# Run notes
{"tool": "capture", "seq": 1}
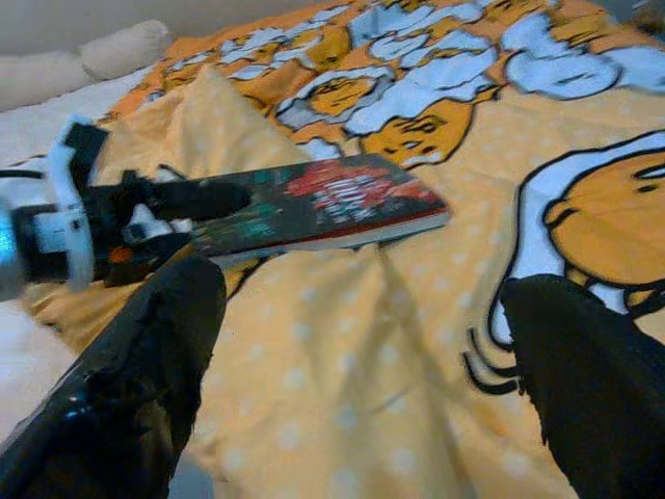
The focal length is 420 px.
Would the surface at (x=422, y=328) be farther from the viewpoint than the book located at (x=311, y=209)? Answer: No
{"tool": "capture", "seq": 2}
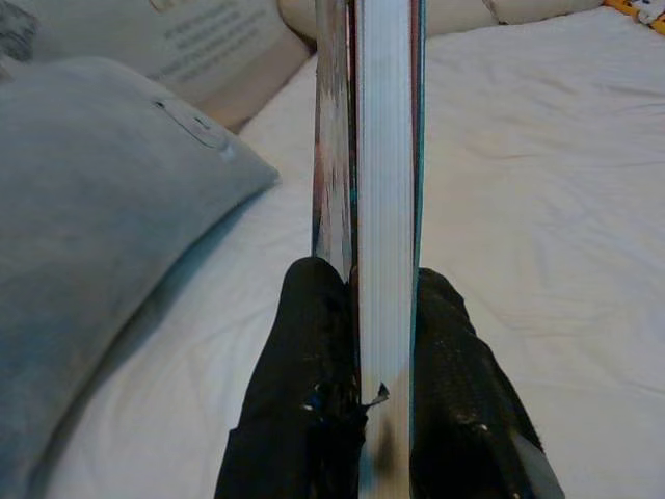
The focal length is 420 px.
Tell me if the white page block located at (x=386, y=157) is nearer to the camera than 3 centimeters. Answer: No
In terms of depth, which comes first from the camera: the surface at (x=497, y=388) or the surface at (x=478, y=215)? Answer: surface at (x=497, y=388)
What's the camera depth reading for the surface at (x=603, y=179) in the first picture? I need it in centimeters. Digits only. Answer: 31.7
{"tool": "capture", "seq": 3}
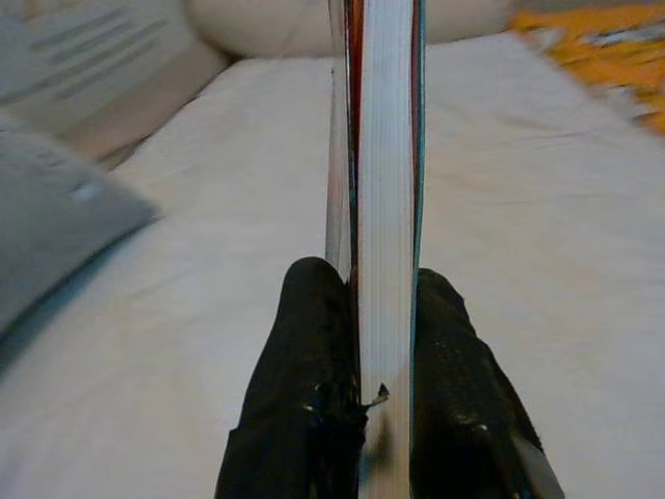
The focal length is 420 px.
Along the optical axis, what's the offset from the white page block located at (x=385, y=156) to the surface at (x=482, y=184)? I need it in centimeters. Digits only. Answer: 42.8
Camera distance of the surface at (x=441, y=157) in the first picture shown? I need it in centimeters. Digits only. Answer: 41.1
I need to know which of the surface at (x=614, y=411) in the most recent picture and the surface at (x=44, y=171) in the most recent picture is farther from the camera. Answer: surface at (x=44, y=171) in the most recent picture
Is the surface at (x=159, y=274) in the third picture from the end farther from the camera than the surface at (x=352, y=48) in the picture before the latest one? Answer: Yes
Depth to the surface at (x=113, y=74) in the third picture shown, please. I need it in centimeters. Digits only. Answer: 66.5
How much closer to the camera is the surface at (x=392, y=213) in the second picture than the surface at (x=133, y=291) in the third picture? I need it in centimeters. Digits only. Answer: 33.1
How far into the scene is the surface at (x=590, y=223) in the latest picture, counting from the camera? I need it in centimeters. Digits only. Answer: 42.0
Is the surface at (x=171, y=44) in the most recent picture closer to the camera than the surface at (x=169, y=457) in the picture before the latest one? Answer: No
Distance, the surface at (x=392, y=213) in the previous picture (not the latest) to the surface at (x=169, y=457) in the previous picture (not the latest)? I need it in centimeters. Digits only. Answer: 29.0
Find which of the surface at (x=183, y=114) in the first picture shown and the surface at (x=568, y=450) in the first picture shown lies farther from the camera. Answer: surface at (x=183, y=114) in the first picture shown
